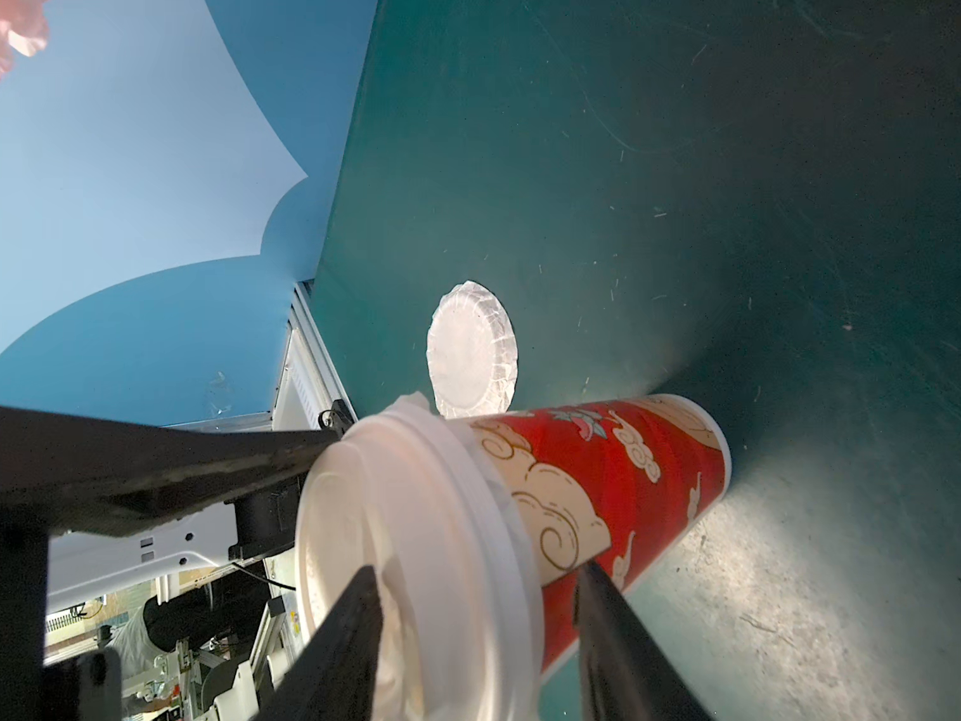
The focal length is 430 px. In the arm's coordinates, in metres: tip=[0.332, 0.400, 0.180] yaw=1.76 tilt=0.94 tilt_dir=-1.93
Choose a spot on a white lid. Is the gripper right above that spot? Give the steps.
White lid: pixel (470, 340)
Where the gripper would land: (470, 597)
Gap right in the image ≈ -0.192 m
Gap up in the image ≈ 0.055 m
Image right, in the arm's axes = (cos(yaw), sin(yaw)) = (cos(1.76), sin(1.76)) = (-0.188, 0.982)
Image up, in the arm's axes = (-sin(yaw), cos(yaw)) = (-0.982, -0.188)
Move = gap right × image right + gap up × image up = -0.192 × (-0.188, 0.982) + 0.055 × (-0.982, -0.188) = (-0.018, -0.199) m
Goal = tip + move = (0.332, 0.400) + (-0.018, -0.199) = (0.314, 0.201) m
Distance to move = √((-0.018)² + (-0.199)²) = 0.200 m
Lined up (within 0.02 m)? 0.200 ≥ 0.02, so no
